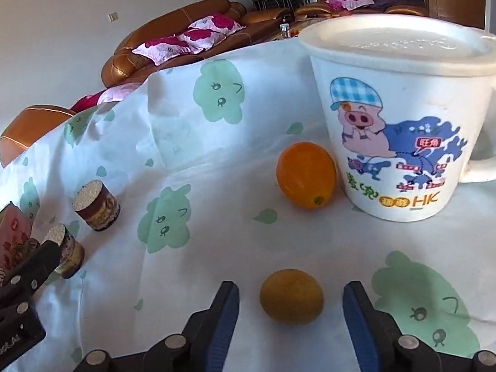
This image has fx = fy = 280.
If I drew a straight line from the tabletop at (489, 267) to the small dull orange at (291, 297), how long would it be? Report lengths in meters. About 0.104 meters
